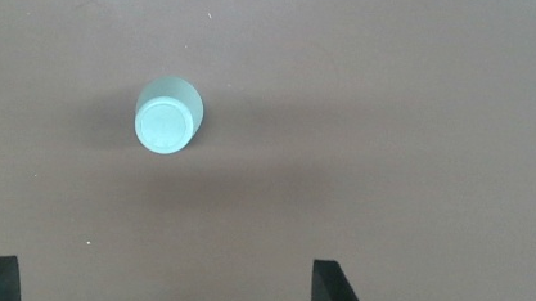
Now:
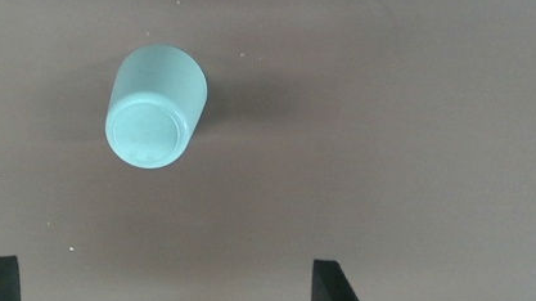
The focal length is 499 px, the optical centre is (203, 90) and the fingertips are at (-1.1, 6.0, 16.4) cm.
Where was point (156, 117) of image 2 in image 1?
[171, 114]
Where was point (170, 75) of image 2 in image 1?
[181, 89]
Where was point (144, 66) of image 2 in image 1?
[163, 83]
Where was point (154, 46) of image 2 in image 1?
[168, 76]
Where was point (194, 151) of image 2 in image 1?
[192, 158]
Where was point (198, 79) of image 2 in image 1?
[198, 100]
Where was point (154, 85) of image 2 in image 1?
[171, 94]
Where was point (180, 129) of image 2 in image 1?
[188, 125]
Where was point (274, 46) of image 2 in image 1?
[253, 80]
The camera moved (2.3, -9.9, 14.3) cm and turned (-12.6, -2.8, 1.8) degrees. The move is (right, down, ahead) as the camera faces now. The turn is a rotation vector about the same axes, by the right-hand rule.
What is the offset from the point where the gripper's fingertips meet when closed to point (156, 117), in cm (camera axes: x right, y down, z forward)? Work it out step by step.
In image 1: (171, 114)
Lens distortion: small
Corrected for the turn = (171, 114) rotated by (12.6, 2.8, -1.8) degrees = (194, 4)
Parallax in y = 4 - 117 = -113 px
Pixels from centre = 4 - 90 = -86 px
Depth = (focal length · move down - pixels from centre · move ahead) / parallax = (499 · (-9.9) - (-86) · 14.3) / (-113) = (-4940.1 - (-1229.8)) / (-113) = -3710.3 / (-113) = 32.8 cm
Right of the camera = (x - centre x) · depth / focal length = (156 - 203) · 32.8 / 499 = -3.1 cm
Down from the camera = (y - centre y) · depth / focal length = (117 - 90) · 32.8 / 499 = 1.8 cm
Offset = (right, down, depth) - fingertips = (-3.1, 1.8, 32.8) - (-1.1, 6.0, 16.4) = (-2.0, -4.2, 16.4) cm
Would the fingertips close on that exact spot? no
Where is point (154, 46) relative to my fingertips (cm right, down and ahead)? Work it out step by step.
In image 1: (168, 76)
Lens distortion: small
Corrected for the turn = (168, 76) rotated by (12.6, 2.8, -1.8) degrees = (190, -35)
Parallax in y = -35 - 46 = -81 px
Pixels from centre = -35 - 90 = -125 px
Depth = (focal length · move down - pixels from centre · move ahead) / parallax = (499 · (-9.9) - (-125) · 14.3) / (-81) = (-4940.1 - (-1787.5)) / (-81) = -3152.6 / (-81) = 38.9 cm
Right of the camera = (x - centre x) · depth / focal length = (154 - 203) · 38.9 / 499 = -3.8 cm
Down from the camera = (y - centre y) · depth / focal length = (46 - 90) · 38.9 / 499 = -3.4 cm
Offset = (right, down, depth) - fingertips = (-3.8, -3.4, 38.9) - (-1.1, 6.0, 16.4) = (-2.7, -9.4, 22.5) cm
Would the fingertips close on that exact spot? no
